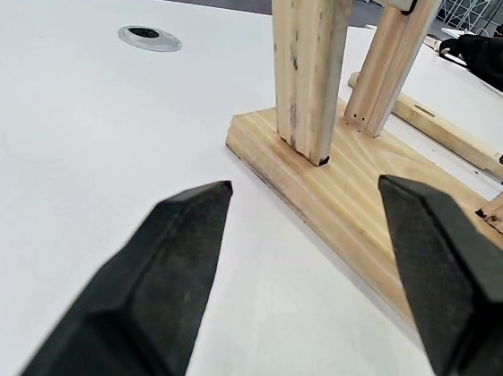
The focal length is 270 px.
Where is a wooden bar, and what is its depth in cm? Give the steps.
Position in the image: (400, 33)
Endpoints: (379, 24), (421, 42)
Apparent size = sqrt((421 - 379)**2 + (42 - 24)**2) = 46 px
True size ~ 3.5 cm
Distance = focal length * true size / apparent size = 270 * 3.5 / 46 = 20.5 cm
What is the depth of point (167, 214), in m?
0.067
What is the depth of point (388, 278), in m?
0.152
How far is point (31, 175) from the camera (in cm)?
14.7
